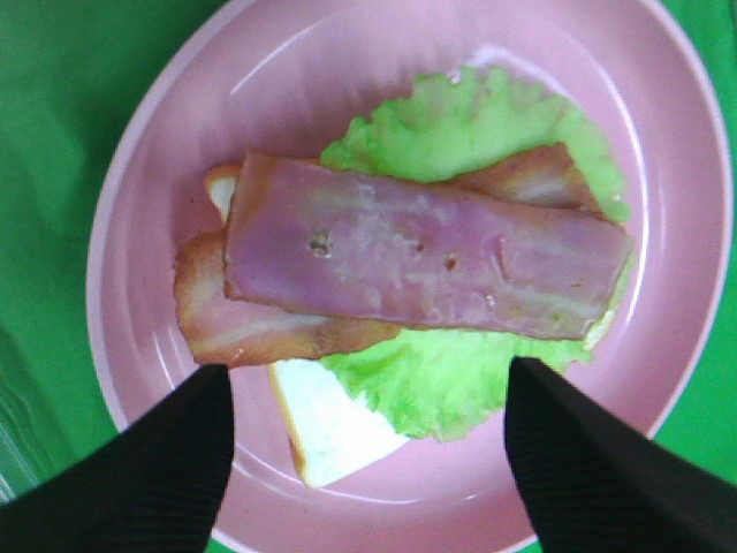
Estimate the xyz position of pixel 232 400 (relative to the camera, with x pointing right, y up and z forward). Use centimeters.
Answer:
(-2.8, -3.1, 11.9)

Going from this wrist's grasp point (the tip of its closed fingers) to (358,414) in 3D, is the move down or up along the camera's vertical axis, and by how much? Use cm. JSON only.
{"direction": "down", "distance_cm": 2.2}

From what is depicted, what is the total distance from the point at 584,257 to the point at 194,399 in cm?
13.3

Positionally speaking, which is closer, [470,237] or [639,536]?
[639,536]

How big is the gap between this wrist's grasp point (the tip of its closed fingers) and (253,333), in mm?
57

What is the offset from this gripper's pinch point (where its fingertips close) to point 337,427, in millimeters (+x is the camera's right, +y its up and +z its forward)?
(-9, -26, 65)

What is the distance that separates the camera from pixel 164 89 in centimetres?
13.9

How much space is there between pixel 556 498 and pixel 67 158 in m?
0.152

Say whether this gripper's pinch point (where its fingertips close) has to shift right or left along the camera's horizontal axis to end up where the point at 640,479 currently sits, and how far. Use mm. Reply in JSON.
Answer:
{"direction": "right", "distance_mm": 35}

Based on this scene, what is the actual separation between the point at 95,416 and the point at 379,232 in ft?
0.366

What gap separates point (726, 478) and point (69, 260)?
1.013 feet

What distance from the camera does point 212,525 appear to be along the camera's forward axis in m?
0.107

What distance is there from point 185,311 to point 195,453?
2.85 inches

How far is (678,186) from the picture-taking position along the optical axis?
0.205m

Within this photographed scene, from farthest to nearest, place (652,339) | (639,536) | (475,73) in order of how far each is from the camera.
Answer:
(652,339)
(475,73)
(639,536)

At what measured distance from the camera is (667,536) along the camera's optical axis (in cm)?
6.2

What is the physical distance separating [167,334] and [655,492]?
141 millimetres

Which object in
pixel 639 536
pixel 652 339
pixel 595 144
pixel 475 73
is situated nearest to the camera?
pixel 639 536

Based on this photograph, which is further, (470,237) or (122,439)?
(470,237)

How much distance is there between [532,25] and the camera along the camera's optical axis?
0.595 feet

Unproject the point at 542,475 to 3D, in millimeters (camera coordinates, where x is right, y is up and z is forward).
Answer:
(31, -40, 101)

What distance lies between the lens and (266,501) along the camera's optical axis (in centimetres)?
19.3

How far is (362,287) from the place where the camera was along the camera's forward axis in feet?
0.543

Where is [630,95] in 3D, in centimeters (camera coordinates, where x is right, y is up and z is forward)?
(8.9, 5.3, 19.3)

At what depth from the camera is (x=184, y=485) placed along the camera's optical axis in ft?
0.301

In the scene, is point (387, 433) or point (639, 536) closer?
point (639, 536)

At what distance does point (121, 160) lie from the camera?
14.1 centimetres
